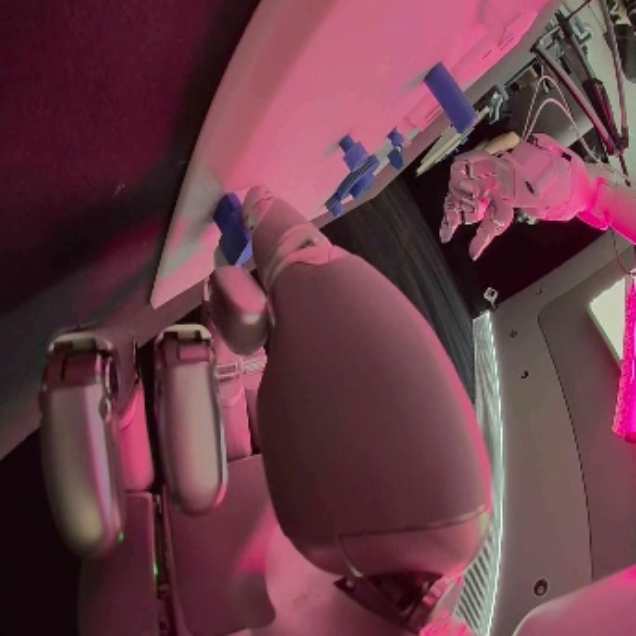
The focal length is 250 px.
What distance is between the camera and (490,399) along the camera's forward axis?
71.70 inches

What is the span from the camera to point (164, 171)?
0.240ft

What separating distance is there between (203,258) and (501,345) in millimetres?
2768

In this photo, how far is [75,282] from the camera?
7.2cm

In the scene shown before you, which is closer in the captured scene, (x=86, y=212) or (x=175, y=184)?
(x=86, y=212)

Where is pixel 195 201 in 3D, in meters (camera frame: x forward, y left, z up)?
(0.096, 0.053, 0.041)

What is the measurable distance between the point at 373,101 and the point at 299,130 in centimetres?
5.1

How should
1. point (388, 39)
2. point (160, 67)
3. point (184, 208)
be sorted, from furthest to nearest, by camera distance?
point (184, 208) → point (388, 39) → point (160, 67)

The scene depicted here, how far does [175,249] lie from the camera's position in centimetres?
11.7

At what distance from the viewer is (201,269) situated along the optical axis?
174 mm

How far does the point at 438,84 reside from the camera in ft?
0.379

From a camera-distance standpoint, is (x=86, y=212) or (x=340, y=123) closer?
(x=86, y=212)

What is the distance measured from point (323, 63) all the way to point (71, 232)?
0.092m

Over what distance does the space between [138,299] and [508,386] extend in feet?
8.023

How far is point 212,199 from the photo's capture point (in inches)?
4.16

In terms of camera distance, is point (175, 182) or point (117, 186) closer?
point (117, 186)

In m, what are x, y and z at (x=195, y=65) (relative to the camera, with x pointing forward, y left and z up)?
(0.049, 0.032, 0.056)

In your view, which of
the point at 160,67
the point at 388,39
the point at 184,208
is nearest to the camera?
the point at 160,67

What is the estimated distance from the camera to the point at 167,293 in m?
0.158

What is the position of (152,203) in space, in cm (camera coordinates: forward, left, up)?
(8.2, 6.5, 3.7)

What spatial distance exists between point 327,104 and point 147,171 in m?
0.069

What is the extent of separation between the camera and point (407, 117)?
216mm

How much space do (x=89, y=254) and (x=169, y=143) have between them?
0.048 m
